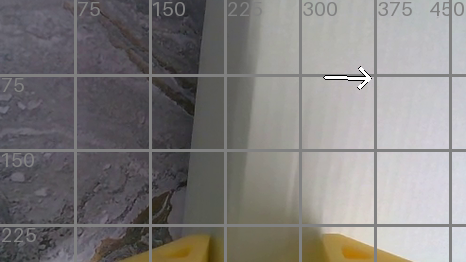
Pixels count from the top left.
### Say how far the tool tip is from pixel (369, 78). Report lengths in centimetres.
Distance is 5 cm.

